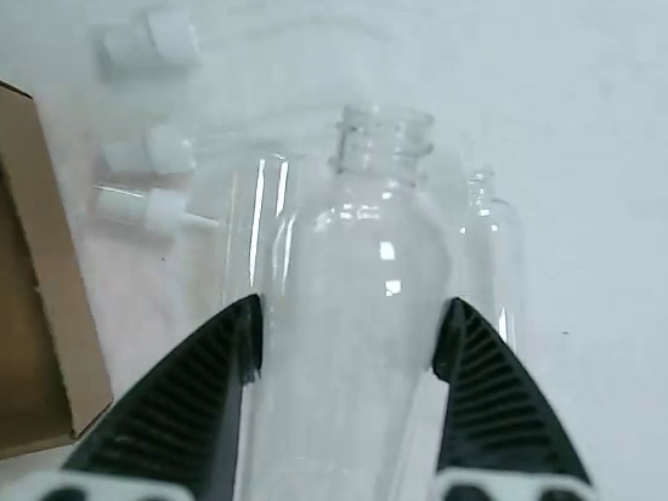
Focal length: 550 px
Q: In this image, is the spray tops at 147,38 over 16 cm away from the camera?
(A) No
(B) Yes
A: B
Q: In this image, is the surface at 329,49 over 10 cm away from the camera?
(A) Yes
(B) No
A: A
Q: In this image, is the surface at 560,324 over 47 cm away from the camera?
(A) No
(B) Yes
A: A
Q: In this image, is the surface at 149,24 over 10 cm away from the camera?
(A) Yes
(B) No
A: A
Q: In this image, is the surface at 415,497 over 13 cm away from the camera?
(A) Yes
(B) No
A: A
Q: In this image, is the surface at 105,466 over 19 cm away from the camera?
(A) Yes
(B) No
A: B
